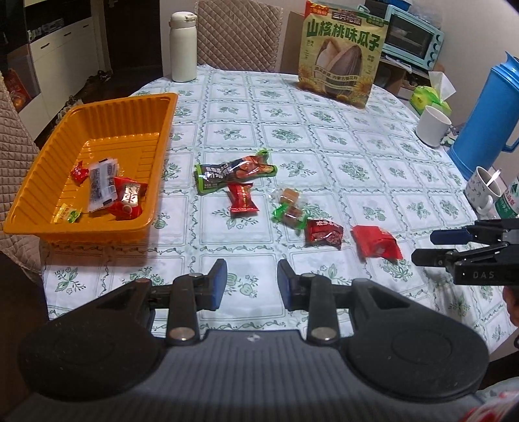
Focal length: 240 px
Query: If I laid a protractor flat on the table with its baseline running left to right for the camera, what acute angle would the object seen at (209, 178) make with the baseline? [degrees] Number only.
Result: 27
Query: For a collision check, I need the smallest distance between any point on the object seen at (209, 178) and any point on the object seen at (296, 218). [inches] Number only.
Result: 2.3
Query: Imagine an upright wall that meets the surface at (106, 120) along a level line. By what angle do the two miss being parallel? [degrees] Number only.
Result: 14
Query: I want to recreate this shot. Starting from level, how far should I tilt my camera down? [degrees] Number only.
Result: 52
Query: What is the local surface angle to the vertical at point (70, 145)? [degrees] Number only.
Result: 14
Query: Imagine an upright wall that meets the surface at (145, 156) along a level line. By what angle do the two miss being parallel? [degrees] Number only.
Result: 89
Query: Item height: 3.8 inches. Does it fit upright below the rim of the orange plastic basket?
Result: no
